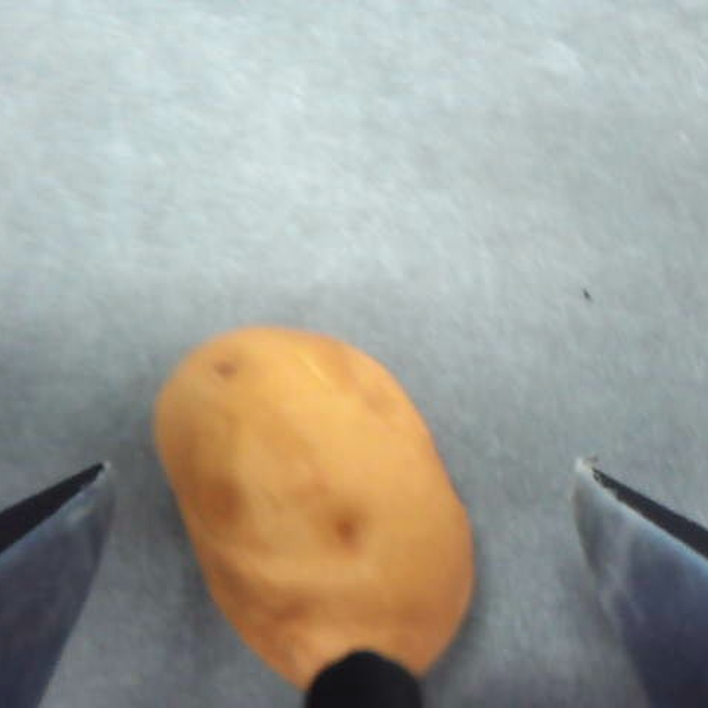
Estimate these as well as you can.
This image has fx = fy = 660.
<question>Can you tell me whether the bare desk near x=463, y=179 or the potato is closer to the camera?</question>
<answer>potato</answer>
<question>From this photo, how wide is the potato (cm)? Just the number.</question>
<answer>5.7</answer>
